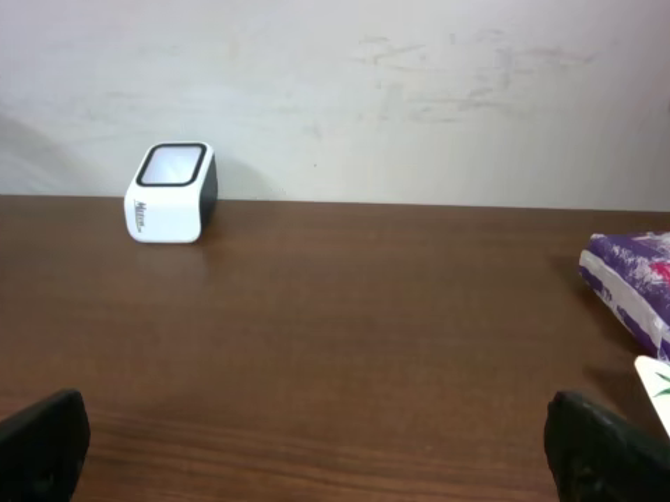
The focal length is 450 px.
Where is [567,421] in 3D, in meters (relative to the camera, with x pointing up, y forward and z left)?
(-0.033, 0.089, -0.044)

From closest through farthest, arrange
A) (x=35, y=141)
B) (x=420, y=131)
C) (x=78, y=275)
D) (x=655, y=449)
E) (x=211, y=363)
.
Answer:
(x=655, y=449)
(x=211, y=363)
(x=78, y=275)
(x=420, y=131)
(x=35, y=141)

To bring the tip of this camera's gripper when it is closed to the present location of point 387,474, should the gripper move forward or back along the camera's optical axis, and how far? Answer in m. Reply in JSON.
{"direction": "forward", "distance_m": 0.178}

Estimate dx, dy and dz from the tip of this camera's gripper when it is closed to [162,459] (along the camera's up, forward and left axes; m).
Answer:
(-0.097, 0.184, 0.103)

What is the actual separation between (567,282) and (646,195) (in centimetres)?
23.9

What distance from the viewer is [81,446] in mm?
91

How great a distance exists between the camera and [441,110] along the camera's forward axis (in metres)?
0.563

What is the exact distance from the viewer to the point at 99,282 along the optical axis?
1.497ft

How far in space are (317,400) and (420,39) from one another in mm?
421

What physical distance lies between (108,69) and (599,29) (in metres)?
0.589

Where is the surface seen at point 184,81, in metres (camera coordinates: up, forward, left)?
(0.219, 0.572, 0.194)

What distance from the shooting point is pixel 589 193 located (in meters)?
0.599

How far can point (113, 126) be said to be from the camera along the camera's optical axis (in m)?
0.609

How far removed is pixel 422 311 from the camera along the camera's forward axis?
1.361ft

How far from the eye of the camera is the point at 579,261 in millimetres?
447

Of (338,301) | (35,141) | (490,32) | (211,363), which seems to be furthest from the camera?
(35,141)

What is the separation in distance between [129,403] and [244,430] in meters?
0.091

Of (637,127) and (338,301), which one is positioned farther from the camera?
(637,127)

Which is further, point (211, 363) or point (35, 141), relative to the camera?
point (35, 141)

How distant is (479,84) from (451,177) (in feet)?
0.390

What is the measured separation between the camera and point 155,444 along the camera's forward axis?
28.8 cm

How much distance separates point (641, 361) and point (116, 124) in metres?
0.637

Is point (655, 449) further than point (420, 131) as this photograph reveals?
No

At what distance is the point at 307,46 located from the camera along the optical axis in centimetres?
54.0

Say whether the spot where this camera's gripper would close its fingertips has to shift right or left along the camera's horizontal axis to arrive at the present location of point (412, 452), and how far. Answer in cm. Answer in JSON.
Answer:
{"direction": "right", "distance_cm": 5.4}

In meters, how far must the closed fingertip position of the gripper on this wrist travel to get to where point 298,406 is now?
0.236

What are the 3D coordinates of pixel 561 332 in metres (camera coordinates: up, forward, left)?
(-0.069, 0.390, -0.190)
